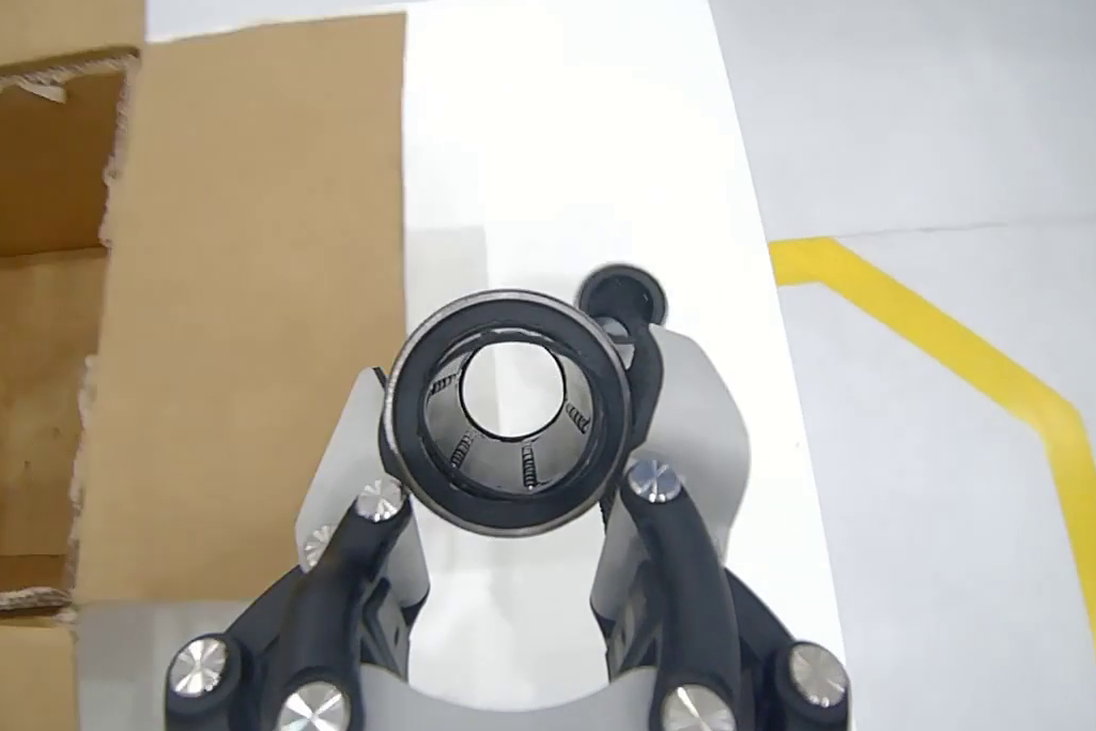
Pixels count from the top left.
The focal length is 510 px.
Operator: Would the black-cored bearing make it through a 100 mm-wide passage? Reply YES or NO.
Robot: YES
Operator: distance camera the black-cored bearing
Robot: about 109 mm
